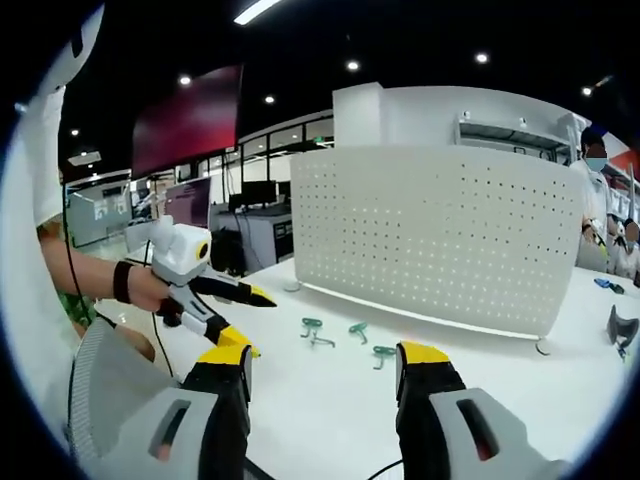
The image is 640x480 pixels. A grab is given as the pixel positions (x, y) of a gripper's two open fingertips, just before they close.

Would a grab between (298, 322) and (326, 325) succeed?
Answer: Yes

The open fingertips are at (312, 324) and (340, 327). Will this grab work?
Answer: No

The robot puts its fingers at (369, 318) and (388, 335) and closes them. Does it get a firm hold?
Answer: No

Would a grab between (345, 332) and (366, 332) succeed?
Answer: Yes

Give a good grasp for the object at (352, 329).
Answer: [[341, 330], [371, 332]]

